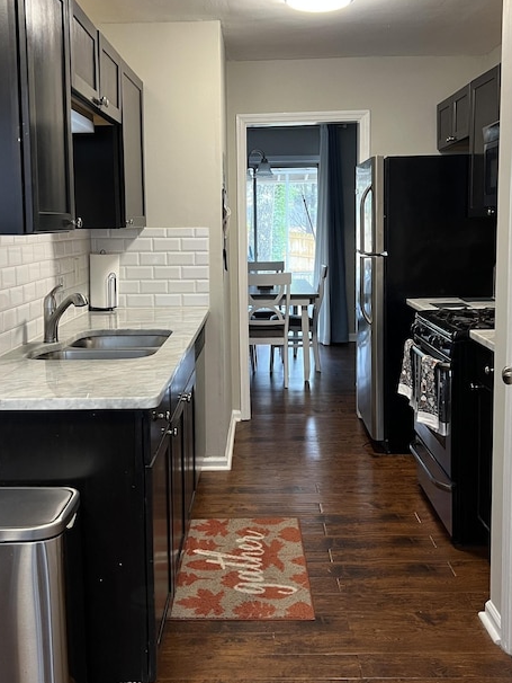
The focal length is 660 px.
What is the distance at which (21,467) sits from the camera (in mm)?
1855

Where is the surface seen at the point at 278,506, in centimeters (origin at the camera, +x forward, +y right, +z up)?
(339, 11, -82)

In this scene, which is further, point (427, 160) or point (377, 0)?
point (427, 160)

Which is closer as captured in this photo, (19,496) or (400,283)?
(19,496)

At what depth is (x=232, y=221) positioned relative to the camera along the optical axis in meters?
4.44

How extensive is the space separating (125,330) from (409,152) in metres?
2.46

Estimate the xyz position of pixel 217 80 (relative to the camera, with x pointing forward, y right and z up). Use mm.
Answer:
(3485, -206, 1405)

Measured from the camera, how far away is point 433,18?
3478 millimetres

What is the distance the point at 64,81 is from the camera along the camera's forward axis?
6.82 ft

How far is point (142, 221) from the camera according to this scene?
348cm

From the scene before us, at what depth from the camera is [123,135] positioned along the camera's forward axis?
9.98ft

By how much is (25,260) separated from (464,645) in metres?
2.11

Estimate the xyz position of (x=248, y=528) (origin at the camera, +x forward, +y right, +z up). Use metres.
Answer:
(3.16, -0.04, -0.86)

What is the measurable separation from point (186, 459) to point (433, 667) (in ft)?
3.92

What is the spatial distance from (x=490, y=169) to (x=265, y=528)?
2.04 m

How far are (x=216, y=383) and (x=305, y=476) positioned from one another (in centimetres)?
72

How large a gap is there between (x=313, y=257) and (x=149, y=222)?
4973 mm

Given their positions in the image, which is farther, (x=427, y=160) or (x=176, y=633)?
(x=427, y=160)

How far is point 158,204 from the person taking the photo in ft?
11.9

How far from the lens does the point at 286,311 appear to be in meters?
5.73

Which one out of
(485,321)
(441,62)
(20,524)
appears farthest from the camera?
(441,62)

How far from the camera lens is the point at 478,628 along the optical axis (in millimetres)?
2391

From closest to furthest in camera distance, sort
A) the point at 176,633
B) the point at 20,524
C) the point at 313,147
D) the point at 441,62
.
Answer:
the point at 20,524, the point at 176,633, the point at 441,62, the point at 313,147
